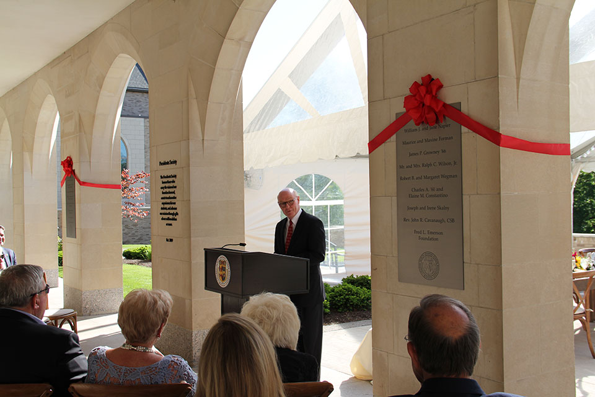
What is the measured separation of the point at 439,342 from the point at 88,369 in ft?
4.62

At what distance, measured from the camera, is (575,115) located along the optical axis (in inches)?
173

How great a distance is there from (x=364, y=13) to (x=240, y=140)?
2.27 metres

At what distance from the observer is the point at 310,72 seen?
7246 mm

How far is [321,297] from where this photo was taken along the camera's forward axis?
4.09 m

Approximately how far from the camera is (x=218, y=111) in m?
5.28

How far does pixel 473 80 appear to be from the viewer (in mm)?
2682

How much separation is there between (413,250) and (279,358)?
3.69ft

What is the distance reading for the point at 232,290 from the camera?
3600 mm

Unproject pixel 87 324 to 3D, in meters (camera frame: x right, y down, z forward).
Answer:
(-2.71, 1.62, 7.07)

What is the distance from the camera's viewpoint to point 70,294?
26.4 ft

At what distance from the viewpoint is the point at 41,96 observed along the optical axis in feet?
31.8

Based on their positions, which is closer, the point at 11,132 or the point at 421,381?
the point at 421,381

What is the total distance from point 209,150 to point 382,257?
2637 millimetres

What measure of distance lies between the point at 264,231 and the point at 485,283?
28.6 feet

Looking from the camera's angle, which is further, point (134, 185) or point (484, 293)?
point (134, 185)

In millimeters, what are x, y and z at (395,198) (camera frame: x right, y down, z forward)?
(553, 2, 3105)

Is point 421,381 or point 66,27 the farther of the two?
point 66,27

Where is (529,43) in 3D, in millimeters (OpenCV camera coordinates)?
(1105, -739, 2609)

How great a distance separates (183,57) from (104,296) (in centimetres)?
406

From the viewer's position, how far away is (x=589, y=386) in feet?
13.7

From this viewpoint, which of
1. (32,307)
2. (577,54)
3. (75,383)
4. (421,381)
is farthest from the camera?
(577,54)

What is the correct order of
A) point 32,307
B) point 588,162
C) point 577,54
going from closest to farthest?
point 32,307 < point 577,54 < point 588,162
